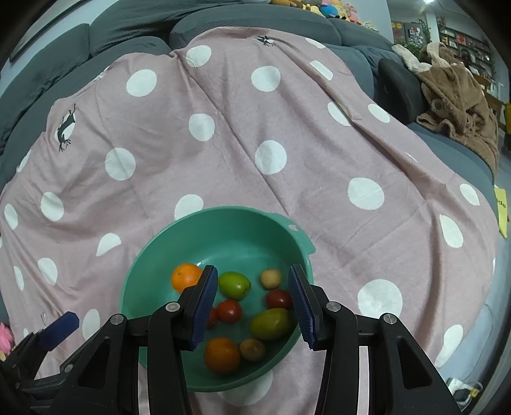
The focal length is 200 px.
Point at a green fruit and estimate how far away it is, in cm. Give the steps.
Location: (234, 285)
Edges: (229, 298), (238, 272)
Size in the image = √((238 − 229)² + (298 − 272)²) = 28 px
True size ≈ 3.2 cm
Distance from the camera = focal length × true size / size in the image = 200 × 3.2 / 28 = 22.9 cm
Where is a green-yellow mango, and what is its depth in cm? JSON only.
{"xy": [270, 323], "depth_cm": 17.2}
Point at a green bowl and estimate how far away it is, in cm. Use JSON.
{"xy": [223, 220], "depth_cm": 24.9}
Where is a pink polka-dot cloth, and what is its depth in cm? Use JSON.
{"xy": [255, 127], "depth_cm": 37.2}
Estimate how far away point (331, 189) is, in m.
0.32
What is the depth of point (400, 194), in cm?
27.2
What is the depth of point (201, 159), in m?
0.41
